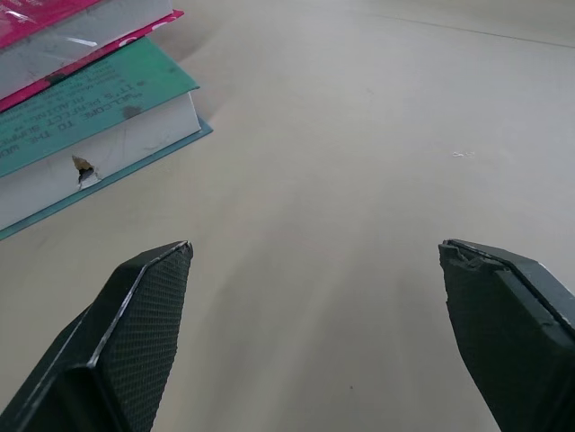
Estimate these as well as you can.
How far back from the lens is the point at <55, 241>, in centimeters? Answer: 17.7 centimeters.
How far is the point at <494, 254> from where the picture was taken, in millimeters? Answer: 79 millimeters.
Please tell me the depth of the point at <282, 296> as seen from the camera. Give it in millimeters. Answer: 138 millimeters.
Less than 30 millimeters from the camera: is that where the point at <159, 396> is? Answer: Nope.
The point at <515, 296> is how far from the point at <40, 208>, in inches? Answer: 8.7 inches.
